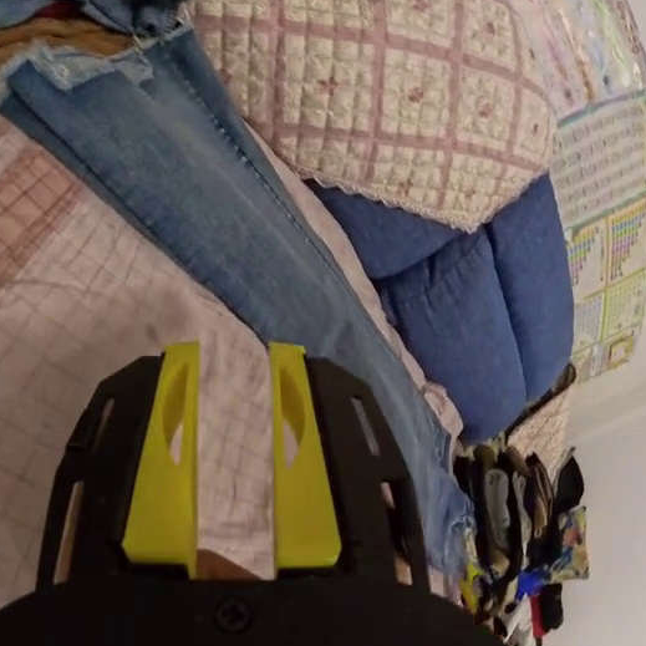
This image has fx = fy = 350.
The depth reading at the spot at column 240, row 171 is 555 millimeters.
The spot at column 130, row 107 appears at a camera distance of 330 millimeters.
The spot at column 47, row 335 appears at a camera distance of 189 millimeters.
